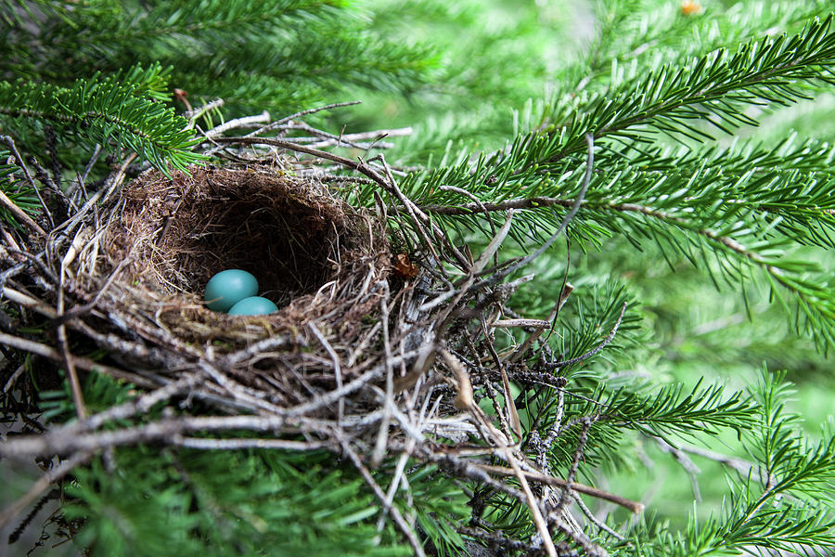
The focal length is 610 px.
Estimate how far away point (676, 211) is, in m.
0.167
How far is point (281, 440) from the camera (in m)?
0.151
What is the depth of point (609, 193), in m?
0.170
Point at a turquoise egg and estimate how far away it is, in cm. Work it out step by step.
Pixel: (229, 289)
Edge pixels: (204, 299), (254, 278)
Size in pixels = sqrt((254 - 204)^2 + (299 - 278)^2) = 54 px
Physical size ≈ 2.2 cm
Distance = focal length * physical size / size in pixels = 610 * 2.2 / 54 = 24.9 cm
